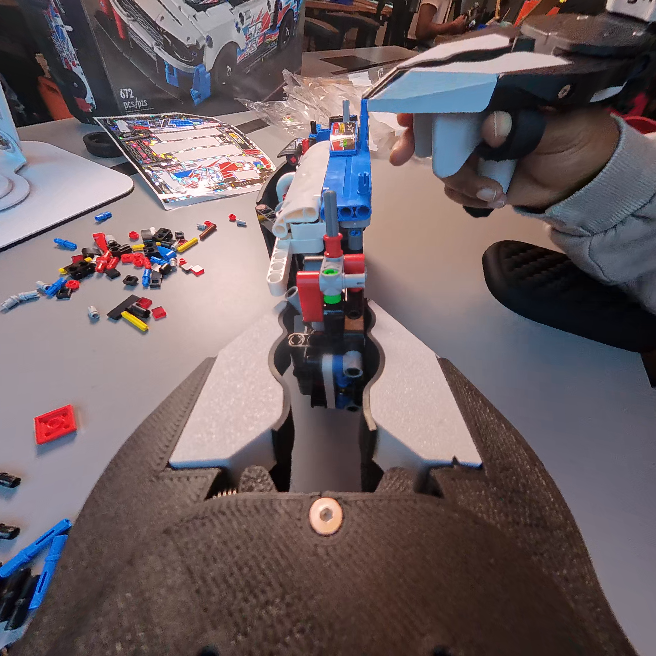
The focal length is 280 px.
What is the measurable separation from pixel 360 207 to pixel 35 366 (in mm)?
220

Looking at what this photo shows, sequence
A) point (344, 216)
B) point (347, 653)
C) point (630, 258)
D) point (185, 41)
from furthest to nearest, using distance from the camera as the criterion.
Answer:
point (185, 41)
point (630, 258)
point (344, 216)
point (347, 653)

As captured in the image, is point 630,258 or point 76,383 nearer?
point 76,383

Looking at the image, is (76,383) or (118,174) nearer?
(76,383)

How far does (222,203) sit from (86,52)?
25.1cm

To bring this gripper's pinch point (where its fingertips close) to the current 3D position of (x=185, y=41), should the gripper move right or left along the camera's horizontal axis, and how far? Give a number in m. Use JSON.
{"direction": "left", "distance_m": 0.202}

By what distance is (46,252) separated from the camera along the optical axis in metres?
0.232

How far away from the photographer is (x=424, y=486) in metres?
0.065

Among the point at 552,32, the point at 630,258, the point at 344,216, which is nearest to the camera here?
the point at 344,216

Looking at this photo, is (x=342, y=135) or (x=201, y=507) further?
(x=342, y=135)

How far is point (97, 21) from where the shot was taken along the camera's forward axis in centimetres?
31.7

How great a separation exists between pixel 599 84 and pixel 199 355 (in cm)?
28.1

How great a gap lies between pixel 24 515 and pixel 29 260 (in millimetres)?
198

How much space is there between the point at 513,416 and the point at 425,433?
18.7 centimetres

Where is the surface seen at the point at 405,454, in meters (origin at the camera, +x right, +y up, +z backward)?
(0.018, -0.030, -0.065)

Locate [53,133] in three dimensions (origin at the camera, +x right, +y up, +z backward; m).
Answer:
(-0.355, 0.251, -0.355)

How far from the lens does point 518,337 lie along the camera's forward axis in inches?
10.43

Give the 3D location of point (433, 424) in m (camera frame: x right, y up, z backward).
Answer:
(0.027, -0.025, -0.072)

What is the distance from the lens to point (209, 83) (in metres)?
0.446

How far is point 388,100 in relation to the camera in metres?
0.150

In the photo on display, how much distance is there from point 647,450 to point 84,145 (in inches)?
25.85

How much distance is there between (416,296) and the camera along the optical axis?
276 millimetres

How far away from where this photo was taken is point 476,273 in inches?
12.54

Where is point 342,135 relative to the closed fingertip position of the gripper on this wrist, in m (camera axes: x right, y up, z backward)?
(0.008, 0.099, -0.009)

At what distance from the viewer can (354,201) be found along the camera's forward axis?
122 mm

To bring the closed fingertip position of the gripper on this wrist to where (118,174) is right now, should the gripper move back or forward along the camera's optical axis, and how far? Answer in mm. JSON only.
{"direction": "forward", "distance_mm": 164}

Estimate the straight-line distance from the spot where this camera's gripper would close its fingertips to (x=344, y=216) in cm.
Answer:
4.6
